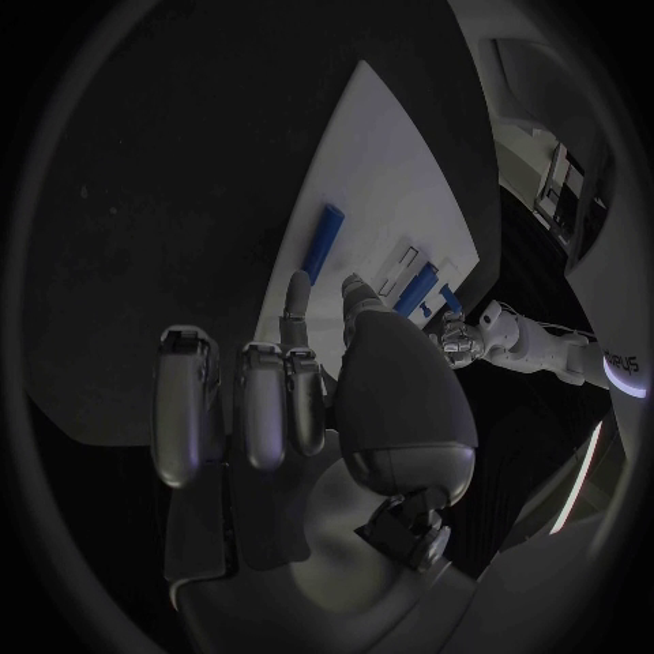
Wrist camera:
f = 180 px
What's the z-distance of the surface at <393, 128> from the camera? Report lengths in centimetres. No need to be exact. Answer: 9 cm.
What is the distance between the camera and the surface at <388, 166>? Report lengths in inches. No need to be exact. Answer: 4 in.
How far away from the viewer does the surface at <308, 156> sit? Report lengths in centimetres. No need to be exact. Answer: 9 cm.
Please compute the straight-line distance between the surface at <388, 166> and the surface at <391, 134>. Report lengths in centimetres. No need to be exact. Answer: 2 cm.
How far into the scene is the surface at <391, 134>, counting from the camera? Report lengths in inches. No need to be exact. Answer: 4 in.
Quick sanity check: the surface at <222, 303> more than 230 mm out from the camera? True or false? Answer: False.
